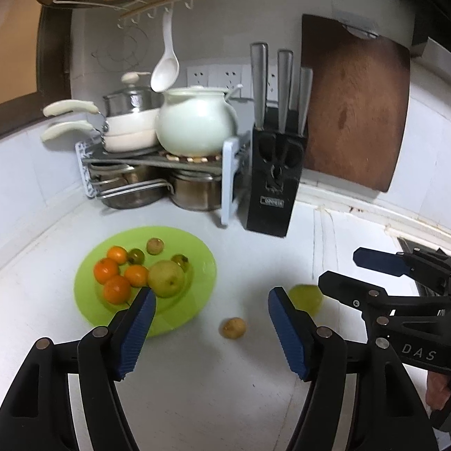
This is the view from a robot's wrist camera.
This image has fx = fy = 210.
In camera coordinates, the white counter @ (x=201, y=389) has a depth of 19 cm.
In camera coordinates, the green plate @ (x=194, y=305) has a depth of 26 cm.
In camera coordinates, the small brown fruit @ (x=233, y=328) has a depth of 23 cm.
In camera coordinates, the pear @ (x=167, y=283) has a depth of 26 cm.
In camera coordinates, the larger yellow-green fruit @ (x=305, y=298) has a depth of 24 cm.
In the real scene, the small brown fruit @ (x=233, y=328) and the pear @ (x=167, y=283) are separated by 10 cm, point to point.
